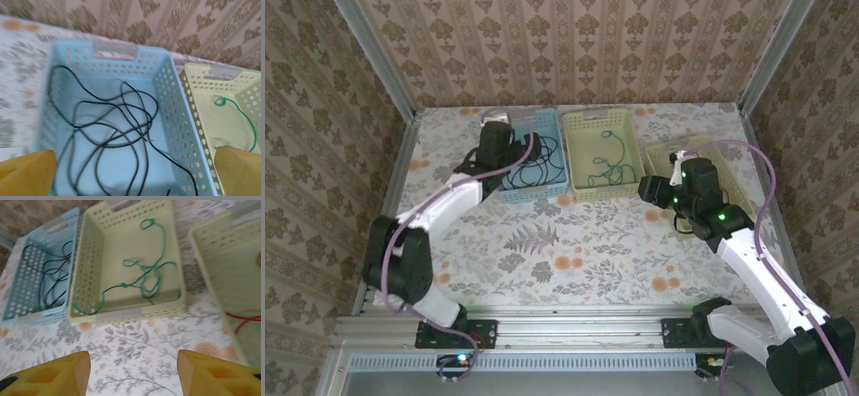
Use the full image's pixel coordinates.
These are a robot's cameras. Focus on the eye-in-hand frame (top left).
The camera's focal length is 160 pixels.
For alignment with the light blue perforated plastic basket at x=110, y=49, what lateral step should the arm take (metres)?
Left: 0.040 m.
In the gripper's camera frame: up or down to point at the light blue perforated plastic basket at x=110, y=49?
Up.
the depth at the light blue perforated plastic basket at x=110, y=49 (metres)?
0.276 m.
